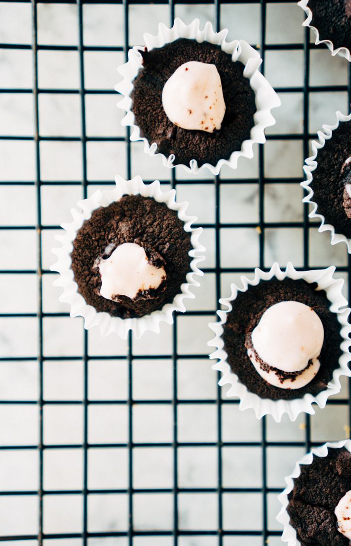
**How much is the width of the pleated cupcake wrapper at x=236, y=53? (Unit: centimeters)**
Roughly 4.8 cm.

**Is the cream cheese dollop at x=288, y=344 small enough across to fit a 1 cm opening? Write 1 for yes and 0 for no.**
0

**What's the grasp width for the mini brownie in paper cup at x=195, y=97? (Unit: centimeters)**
Roughly 4.9 cm.

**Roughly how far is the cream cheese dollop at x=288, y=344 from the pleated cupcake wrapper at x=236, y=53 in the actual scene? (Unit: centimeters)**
Roughly 9.0 cm.

